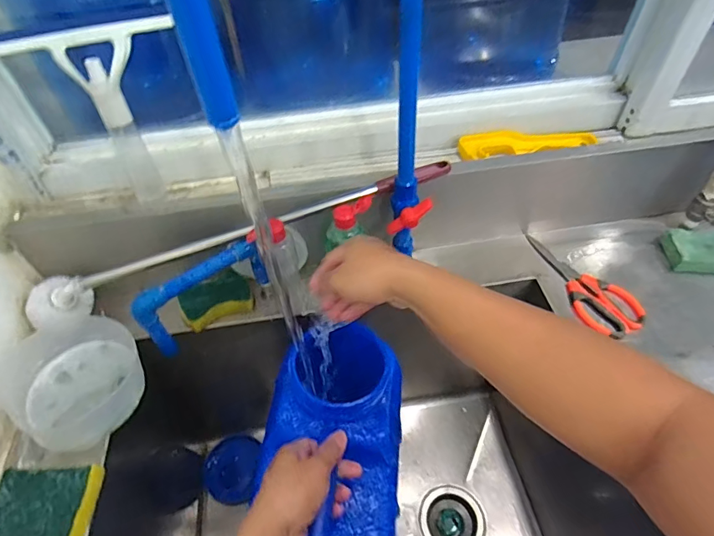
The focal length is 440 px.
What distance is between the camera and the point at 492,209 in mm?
694

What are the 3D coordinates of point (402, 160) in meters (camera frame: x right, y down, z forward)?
(0.055, -0.128, 0.529)

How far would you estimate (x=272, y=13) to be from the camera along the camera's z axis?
2.083 ft

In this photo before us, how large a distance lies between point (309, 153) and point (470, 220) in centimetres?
27.1

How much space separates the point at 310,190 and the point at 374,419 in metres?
0.31

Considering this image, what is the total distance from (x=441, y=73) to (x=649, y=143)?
0.35 meters

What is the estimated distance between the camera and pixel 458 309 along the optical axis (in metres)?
0.35

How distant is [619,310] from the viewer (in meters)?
0.62

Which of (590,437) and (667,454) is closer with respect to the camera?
(667,454)

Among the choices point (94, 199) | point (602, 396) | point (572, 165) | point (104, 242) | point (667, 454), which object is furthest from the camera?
point (572, 165)

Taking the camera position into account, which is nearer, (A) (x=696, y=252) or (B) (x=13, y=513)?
(B) (x=13, y=513)

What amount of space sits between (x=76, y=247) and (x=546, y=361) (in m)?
0.58

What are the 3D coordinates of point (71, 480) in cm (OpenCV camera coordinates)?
(-30.4, 22.6, 47.2)

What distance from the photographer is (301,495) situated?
38.0cm

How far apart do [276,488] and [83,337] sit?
0.38m

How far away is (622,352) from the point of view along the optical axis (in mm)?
296

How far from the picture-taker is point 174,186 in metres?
0.64

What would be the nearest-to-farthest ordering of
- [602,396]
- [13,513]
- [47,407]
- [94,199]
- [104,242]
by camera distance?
[602,396] < [13,513] < [47,407] < [104,242] < [94,199]

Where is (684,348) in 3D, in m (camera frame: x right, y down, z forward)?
(0.426, 0.105, 0.576)

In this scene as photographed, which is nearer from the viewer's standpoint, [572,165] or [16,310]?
[16,310]

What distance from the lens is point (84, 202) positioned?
65.0 centimetres

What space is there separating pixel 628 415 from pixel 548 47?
2.243 ft

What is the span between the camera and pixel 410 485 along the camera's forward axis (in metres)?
0.83
